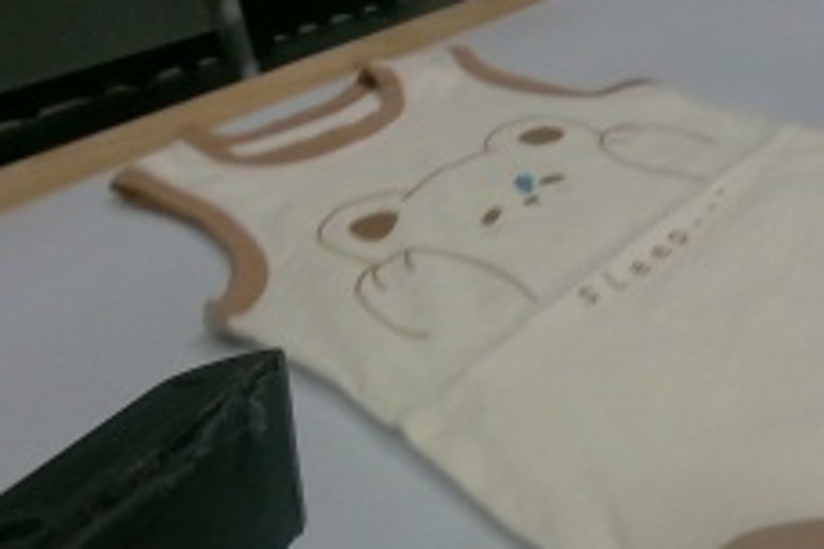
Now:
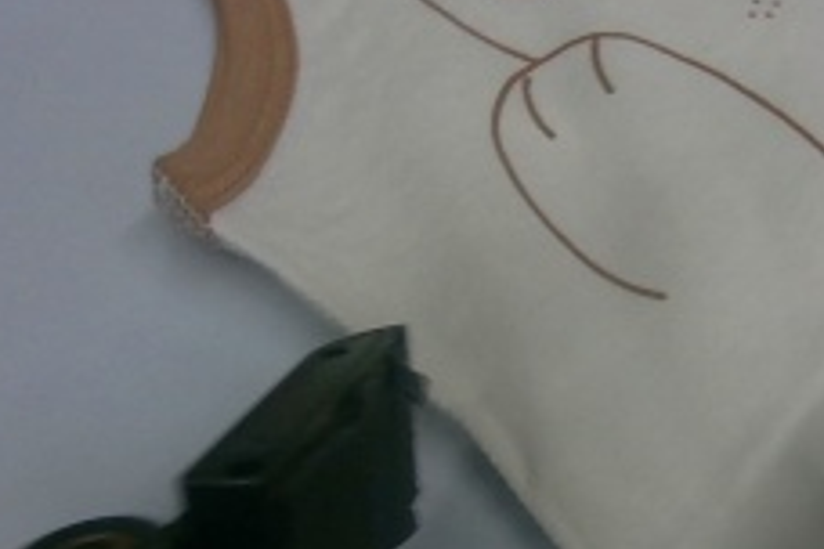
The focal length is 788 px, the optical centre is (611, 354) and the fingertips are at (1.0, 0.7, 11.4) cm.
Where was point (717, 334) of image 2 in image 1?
[450, 345]
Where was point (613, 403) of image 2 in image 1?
[400, 371]
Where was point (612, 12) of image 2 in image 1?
[417, 241]
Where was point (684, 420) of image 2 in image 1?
[431, 374]
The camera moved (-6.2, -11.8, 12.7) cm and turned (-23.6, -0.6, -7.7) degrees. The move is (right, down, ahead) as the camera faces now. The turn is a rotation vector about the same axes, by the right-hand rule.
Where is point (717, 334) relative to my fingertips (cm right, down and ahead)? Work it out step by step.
Same point in image 1: (450, 345)
Lens distortion: small
Without the rotation = (450, 345) rotated by (23.6, 0.6, 7.7) degrees = (469, -24)
Shift in y = -24 − 334 = -358 px
Pixels from centre = -24 − 354 = -378 px
Depth = (focal length × move down − pixels from centre × move ahead) / shift = (788 × (-11.8) − (-378) × 12.7) / (-358) = (-9298.4 − (-4800.6)) / (-358) = -4497.8 / (-358) = 12.6 cm
Right of the camera = (x − centre x) × depth / focal length = (717 − 611) × 12.6 / 788 = 1.7 cm
Down from the camera = (y − centre y) × depth / focal length = (334 − 354) × 12.6 / 788 = -0.3 cm
From the fingertips = (right, down, depth) − fingertips = (1.7, -0.3, 12.6) − (1.0, 0.7, 11.4) = (0.7, -1.0, 1.2) cm
If I closed now, would that point be between the fingertips? no
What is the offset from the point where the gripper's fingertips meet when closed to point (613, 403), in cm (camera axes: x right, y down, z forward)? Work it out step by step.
Same point in image 1: (400, 371)
Lens distortion: small
Without the rotation = (400, 371) rotated by (23.6, 0.6, 7.7) degrees = (413, -1)
Shift in y = -1 − 403 = -404 px
Pixels from centre = -1 − 354 = -355 px
Depth = (focal length × move down − pixels from centre × move ahead) / shift = (788 × (-11.8) − (-355) × 12.7) / (-404) = (-9298.4 − (-4508.5)) / (-404) = -4789.9 / (-404) = 11.9 cm
Right of the camera = (x − centre x) × depth / focal length = (613 − 611) × 11.9 / 788 = 0.0 cm
Down from the camera = (y − centre y) × depth / focal length = (403 − 354) × 11.9 / 788 = 0.7 cm
From the fingertips = (right, down, depth) − fingertips = (0.0, 0.7, 11.9) − (1.0, 0.7, 11.4) = (-1.0, 0.0, 0.5) cm
If I closed now, would that point be between the fingertips? maybe
